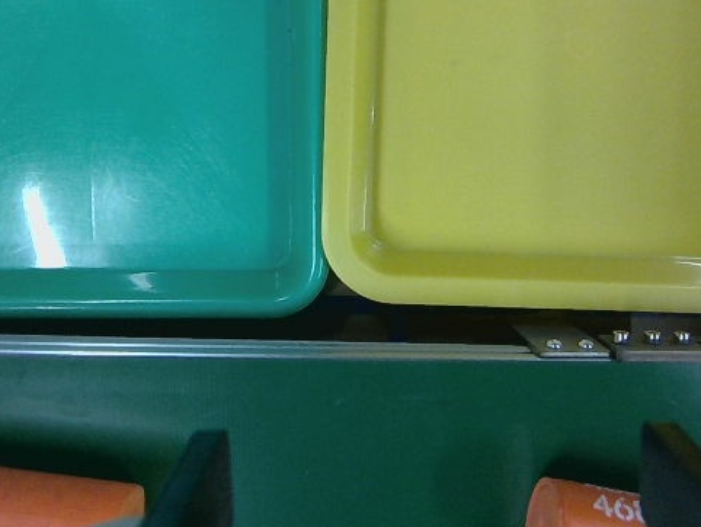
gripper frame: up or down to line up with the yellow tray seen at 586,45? up
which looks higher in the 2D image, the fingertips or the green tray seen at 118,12 the green tray seen at 118,12
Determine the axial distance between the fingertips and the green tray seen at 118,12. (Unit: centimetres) 20.6 centimetres
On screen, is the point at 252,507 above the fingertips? no
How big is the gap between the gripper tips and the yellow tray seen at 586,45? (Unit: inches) 10.2 inches
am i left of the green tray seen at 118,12 no
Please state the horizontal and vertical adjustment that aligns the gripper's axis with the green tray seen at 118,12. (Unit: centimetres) left 14.9 centimetres, up 13.2 centimetres
